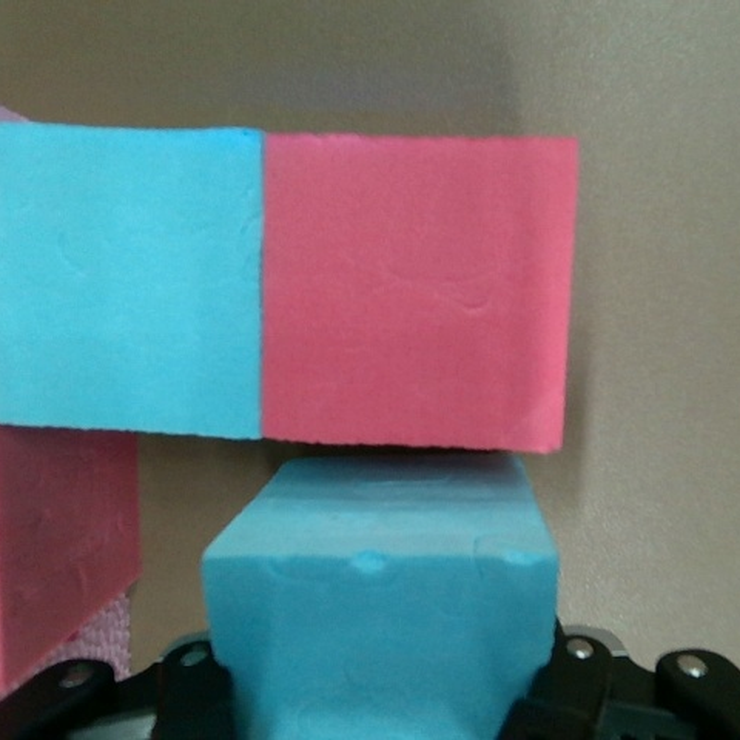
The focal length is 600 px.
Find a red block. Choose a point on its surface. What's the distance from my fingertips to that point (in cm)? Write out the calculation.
Where the fingertips would meet: at (403, 589), depth ≈ 16.4 cm
Red block: at (420, 253), depth ≈ 11.1 cm
Ahead = object depth - fingertip depth = 11.1 - 16.4 = -5.3 cm
Right of the fingertips ≈ 0.7 cm
Down from the fingertips ≈ -8.2 cm
Distance = sqrt(ahead^2 + right^2 + down^2) = sqrt((-5.3)^2 + 0.7^2 + (-8.2)^2) = 9.8 cm
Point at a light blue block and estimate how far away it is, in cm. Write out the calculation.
Pixel: (380, 586)
Edges: (205, 596), (555, 596)
Size in the image = 555 - 205 = 350 px
Real size ≈ 6.0 cm
Depth = focal length * real size / size in the image = 600 * 6.0 / 350 = 10.3 cm
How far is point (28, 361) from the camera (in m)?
0.118
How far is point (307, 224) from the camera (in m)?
0.112
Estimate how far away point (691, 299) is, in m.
0.171
